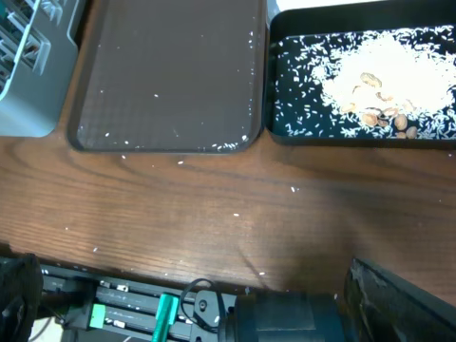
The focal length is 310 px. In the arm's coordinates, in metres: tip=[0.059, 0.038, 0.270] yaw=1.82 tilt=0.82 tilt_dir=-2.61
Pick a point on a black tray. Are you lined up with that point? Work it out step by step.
Black tray: pixel (332, 27)
Spot straight below the gripper: (260, 281)
Gap right in the picture ~ 0.118 m
Gap up in the picture ~ 0.320 m
Picture right, in the arm's axes = (cos(yaw), sin(yaw)) = (cos(1.82), sin(1.82)) = (-0.247, 0.969)
Picture up, in the arm's axes = (-sin(yaw), cos(yaw)) = (-0.969, -0.247)
Move = gap right * picture right + gap up * picture up = 0.118 * (-0.247, 0.969) + 0.320 * (-0.969, -0.247) = (-0.339, 0.035) m
Target = tip + move = (0.059, 0.038) + (-0.339, 0.035) = (-0.280, 0.073) m
Length of the move = sqrt((-0.339)**2 + 0.035**2) = 0.341 m
Lined up (within 0.02 m)? 0.341 >= 0.02, so no
